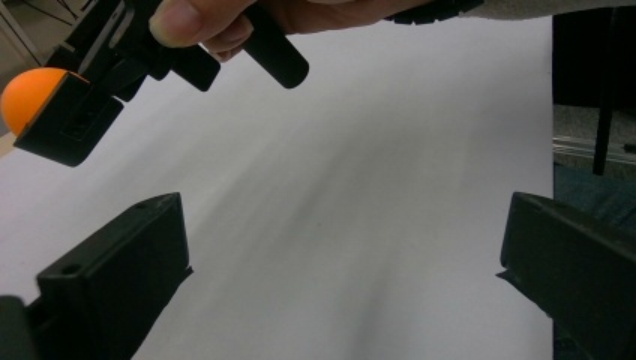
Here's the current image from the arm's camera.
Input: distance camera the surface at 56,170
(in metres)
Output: 0.320 m
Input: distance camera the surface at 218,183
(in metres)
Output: 0.280 m
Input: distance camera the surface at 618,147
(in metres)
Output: 0.858 m
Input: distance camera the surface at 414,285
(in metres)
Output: 0.193 m
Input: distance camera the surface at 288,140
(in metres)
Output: 0.310 m
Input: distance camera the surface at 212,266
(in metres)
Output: 0.221 m
